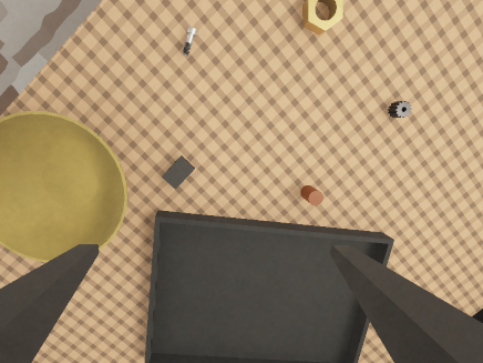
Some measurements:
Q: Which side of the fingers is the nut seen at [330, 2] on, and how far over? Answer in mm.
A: Right by 129 mm.
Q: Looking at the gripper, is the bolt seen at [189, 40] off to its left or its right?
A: Left.
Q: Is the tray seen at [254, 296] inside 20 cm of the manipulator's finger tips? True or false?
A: False.
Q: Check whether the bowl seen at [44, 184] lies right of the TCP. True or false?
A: False.
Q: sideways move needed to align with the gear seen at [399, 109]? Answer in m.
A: Right by 0.224 m.
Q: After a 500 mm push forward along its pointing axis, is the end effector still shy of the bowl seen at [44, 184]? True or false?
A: False.
